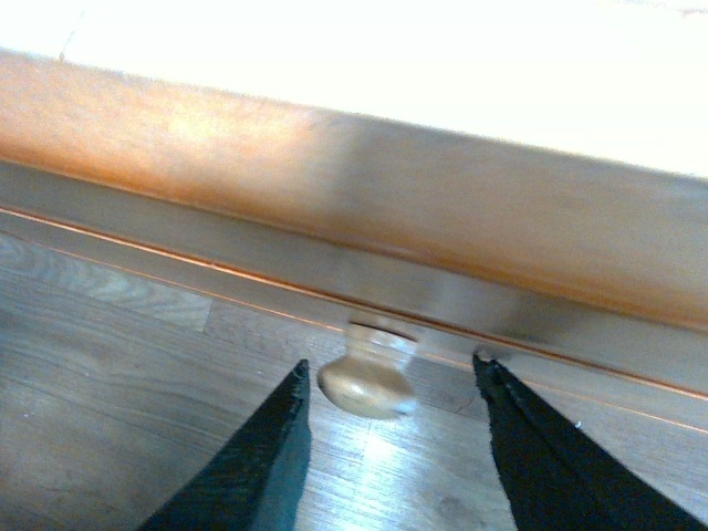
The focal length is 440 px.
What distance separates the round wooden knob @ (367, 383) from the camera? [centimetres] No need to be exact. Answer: Roughly 10 centimetres
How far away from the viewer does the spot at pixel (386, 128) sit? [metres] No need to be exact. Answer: Roughly 0.06 metres
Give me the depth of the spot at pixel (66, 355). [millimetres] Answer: Roughly 501 millimetres
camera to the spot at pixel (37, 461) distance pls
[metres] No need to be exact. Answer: Roughly 0.48 metres
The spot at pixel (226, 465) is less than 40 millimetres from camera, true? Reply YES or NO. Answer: NO
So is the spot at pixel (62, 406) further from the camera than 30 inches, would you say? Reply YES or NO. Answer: NO
